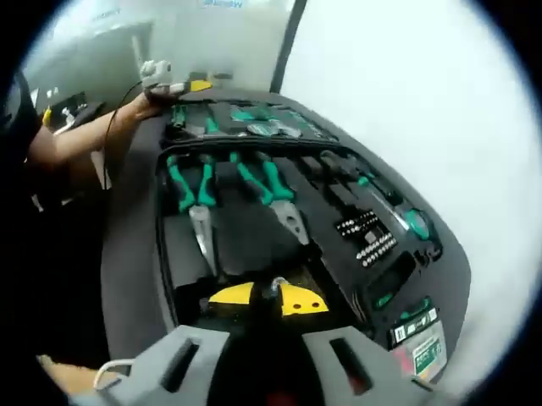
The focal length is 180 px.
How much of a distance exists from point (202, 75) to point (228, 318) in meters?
1.082

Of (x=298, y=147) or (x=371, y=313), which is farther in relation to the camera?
(x=298, y=147)

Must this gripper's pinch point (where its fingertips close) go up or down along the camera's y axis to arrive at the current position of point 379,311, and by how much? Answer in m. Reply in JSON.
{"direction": "down", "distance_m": 0.036}

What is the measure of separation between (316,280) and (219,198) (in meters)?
0.119

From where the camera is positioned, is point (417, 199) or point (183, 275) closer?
point (183, 275)

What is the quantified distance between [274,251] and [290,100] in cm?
85.7

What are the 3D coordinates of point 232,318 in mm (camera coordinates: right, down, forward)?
(-17, 52, 67)

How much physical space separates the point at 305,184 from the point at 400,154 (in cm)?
47.2

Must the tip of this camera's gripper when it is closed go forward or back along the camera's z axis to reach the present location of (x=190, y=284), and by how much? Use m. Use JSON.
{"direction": "back", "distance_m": 0.024}

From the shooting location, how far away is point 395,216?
0.713 ft

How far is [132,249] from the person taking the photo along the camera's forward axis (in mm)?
134

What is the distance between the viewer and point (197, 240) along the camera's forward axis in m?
0.131

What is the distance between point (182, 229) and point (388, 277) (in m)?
0.198

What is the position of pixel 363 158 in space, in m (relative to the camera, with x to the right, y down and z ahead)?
(0.205, -0.096, 0.343)

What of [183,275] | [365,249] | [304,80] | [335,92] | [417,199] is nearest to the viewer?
[183,275]

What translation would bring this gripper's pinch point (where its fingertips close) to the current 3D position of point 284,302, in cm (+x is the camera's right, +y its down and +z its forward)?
(-0.3, -0.2, -4.3)

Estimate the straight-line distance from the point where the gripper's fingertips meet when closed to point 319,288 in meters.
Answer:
0.036

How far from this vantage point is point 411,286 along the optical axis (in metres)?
0.129

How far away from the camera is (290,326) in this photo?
0.066m

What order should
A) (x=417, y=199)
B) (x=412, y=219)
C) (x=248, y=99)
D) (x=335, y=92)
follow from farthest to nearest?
(x=335, y=92)
(x=248, y=99)
(x=417, y=199)
(x=412, y=219)

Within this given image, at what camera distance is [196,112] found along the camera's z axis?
1.105ft

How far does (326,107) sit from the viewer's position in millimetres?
698

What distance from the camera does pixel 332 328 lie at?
6.1cm

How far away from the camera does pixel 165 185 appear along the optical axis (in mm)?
164

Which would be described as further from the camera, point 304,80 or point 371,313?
point 304,80

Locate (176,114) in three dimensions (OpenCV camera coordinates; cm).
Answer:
(-20.0, -19.0, 31.5)

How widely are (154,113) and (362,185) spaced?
0.503 meters
